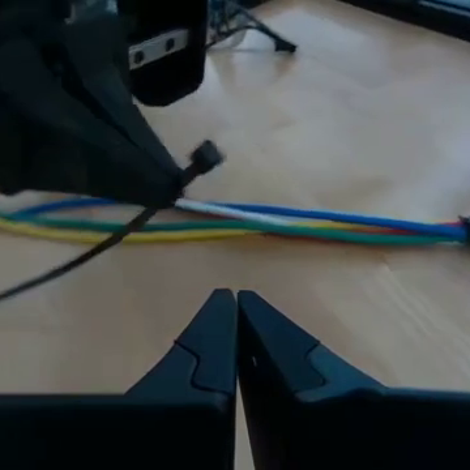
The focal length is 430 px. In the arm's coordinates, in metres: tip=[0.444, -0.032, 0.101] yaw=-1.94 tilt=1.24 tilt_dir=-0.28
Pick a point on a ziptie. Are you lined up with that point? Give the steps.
Ziptie: at (21, 290)
Going straight down, the gripper lands at: (277, 461)
Offset right in the picture ≈ -0.143 m
Offset up in the picture ≈ 0.112 m
Picture right, in the arm's axes = (cos(yaw), sin(yaw)) = (cos(-1.94), sin(-1.94)) = (-0.361, -0.933)
Picture up, in the arm's axes = (-sin(yaw), cos(yaw)) = (0.933, -0.361)
Move = offset right · picture right + offset up · picture up = -0.143 · (-0.361, -0.933) + 0.112 · (0.933, -0.361) = (0.156, 0.093) m
New position = tip + move = (0.444, -0.032) + (0.156, 0.093) = (0.600, 0.061) m
Length of the move = √(0.156² + 0.093²) = 0.182 m
Lined up (within 0.02 m)? 0.182 ≥ 0.02, so no
